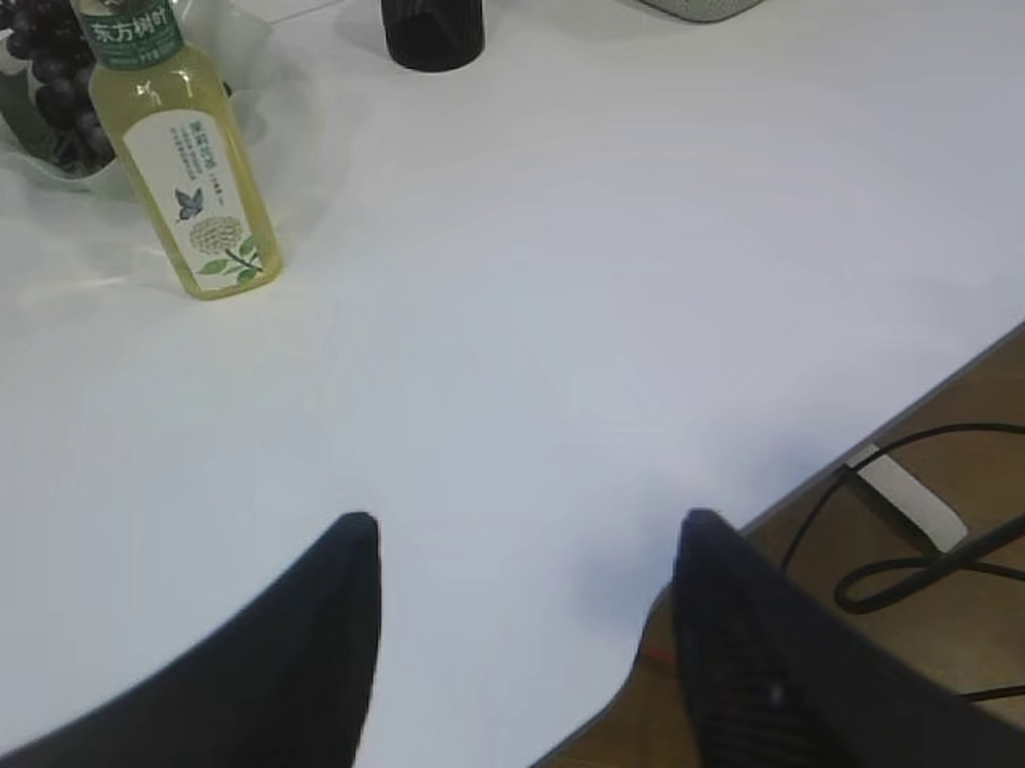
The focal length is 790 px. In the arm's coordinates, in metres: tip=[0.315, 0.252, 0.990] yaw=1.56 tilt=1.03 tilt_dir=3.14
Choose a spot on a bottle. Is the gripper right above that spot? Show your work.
Bottle: pixel (157, 95)
Spot straight below the gripper: below the image
Gap right in the image ≈ -0.175 m
Gap up in the image ≈ 0.280 m
Image right, in the arm's axes = (cos(yaw), sin(yaw)) = (cos(1.56), sin(1.56)) = (0.011, 1.000)
Image up, in the arm's axes = (-sin(yaw), cos(yaw)) = (-1.000, 0.011)
Move = gap right * image right + gap up * image up = -0.175 * (0.011, 1.000) + 0.280 * (-1.000, 0.011) = (-0.282, -0.172) m
New position = tip + move = (0.315, 0.252) + (-0.282, -0.172) = (0.033, 0.080) m
Distance to move = sqrt((-0.282)^2 + (-0.172)^2) = 0.330 m
Lined up (within 0.02 m)? 0.330 >= 0.02, so no
